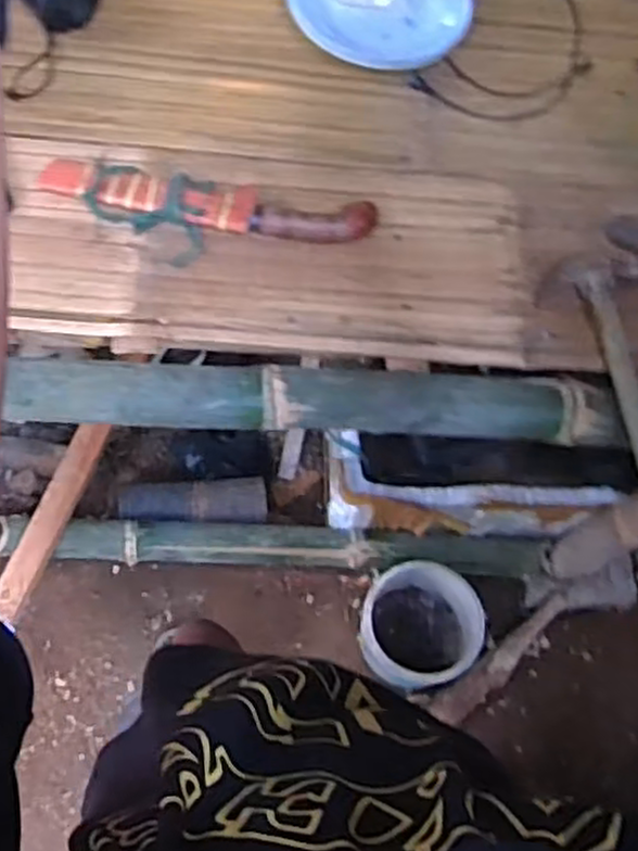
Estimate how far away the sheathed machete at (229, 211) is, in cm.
90.2
